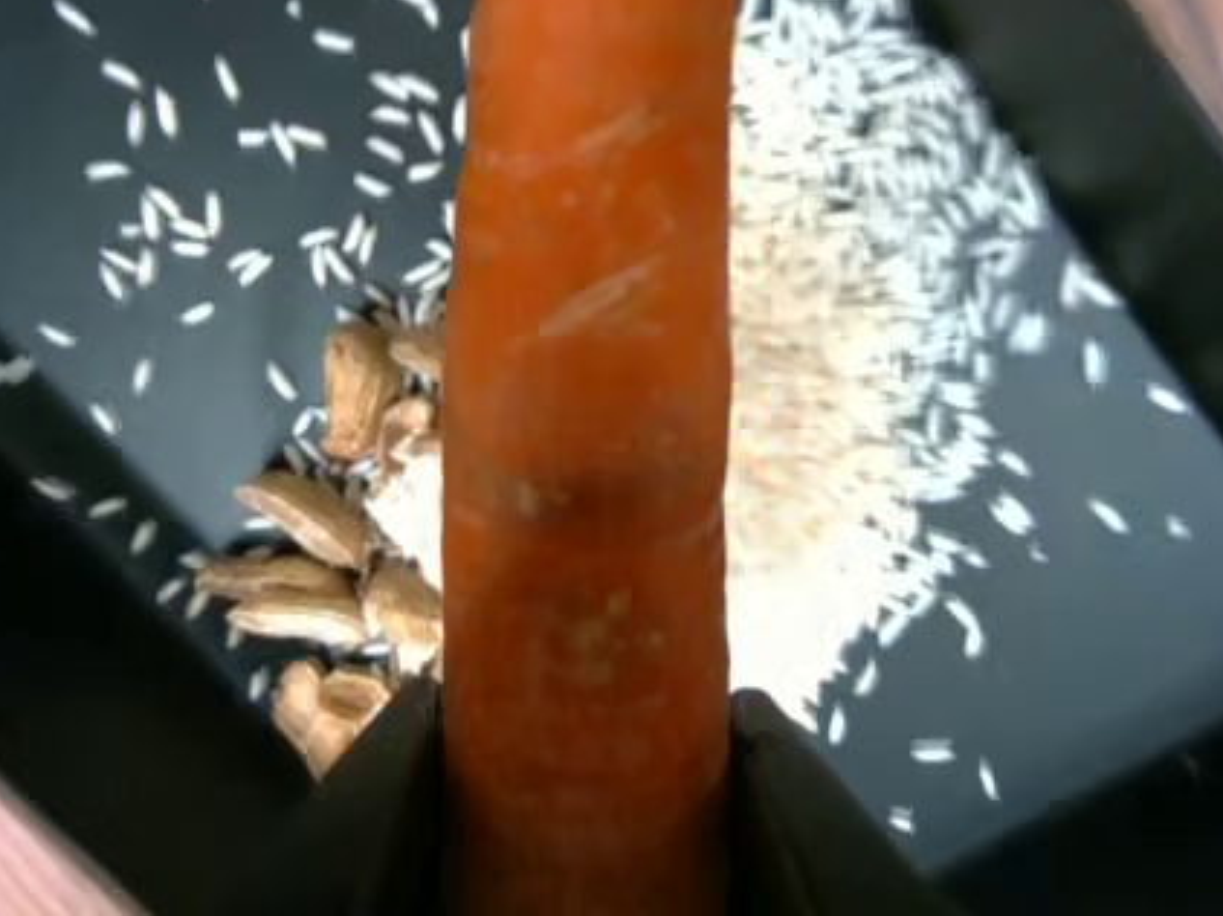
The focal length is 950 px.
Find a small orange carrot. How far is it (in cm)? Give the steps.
Location: (586, 369)
Endpoints: (447, 391), (728, 396)
Size in the image = sqrt((728 - 447)^2 + (396 - 391)^2) = 281 px
Actual size ≈ 2.3 cm
Distance = focal length * actual size / size in the image = 950 * 2.3 / 281 = 7.8 cm
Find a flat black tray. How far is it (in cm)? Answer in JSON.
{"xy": [18, 157], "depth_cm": 15.5}
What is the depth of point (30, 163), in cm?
15.5
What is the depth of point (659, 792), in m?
0.072
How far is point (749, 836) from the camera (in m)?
0.074
